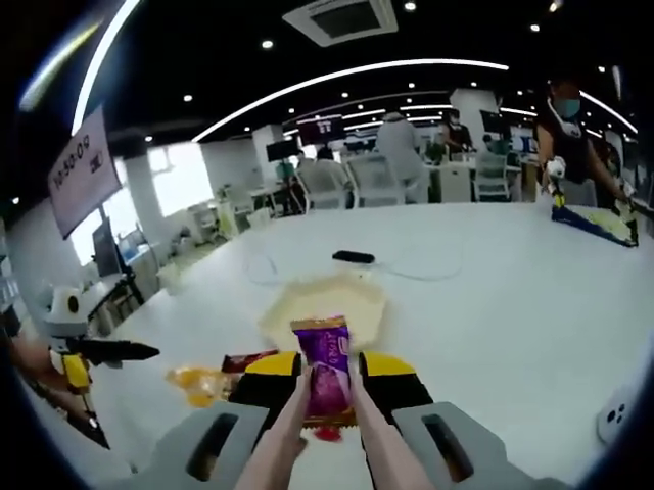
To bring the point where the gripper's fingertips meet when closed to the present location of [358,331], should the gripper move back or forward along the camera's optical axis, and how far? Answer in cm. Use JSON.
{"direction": "forward", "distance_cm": 18.3}

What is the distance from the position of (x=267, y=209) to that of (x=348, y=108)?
5219 mm

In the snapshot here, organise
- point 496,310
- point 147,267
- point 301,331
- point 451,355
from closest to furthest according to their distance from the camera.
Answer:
1. point 301,331
2. point 451,355
3. point 496,310
4. point 147,267

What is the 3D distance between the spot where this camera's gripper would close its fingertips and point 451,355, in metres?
0.203

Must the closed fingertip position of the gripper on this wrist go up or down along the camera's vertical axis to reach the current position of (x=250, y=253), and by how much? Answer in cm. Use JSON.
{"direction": "up", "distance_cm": 5.4}

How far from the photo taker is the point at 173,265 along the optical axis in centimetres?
59.9

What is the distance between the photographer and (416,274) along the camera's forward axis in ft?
1.416

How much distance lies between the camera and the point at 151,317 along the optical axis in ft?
1.502

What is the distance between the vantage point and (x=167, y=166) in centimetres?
361.1

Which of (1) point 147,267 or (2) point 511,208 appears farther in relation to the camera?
(1) point 147,267

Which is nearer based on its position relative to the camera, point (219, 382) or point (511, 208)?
point (219, 382)

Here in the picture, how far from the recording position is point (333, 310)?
375mm

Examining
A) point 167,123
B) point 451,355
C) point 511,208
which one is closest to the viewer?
point 451,355

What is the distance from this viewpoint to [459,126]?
2821 millimetres

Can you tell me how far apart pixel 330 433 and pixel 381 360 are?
16.8 cm

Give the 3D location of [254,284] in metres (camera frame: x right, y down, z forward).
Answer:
(-0.197, 0.080, 0.535)

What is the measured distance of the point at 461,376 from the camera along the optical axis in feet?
0.661

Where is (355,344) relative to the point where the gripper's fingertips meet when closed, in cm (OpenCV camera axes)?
(2.2, 7.0, 14.9)

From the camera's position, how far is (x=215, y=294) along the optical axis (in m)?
0.524

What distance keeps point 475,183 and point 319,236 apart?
7.905ft

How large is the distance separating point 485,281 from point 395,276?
0.636 ft

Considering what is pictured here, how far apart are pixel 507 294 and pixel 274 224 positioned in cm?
102.3

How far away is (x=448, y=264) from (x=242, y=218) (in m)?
3.701

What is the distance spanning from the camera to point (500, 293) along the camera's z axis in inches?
11.87

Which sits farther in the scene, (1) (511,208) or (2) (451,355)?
(1) (511,208)

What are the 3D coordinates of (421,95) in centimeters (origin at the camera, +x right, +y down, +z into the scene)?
(234.8, -409.6, 412.8)

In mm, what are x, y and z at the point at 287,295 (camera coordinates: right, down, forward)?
(-84, 82, 413)
